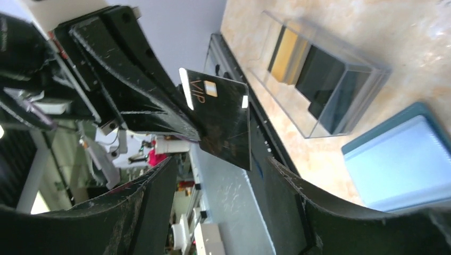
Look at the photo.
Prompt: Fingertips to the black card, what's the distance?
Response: 0.047 m

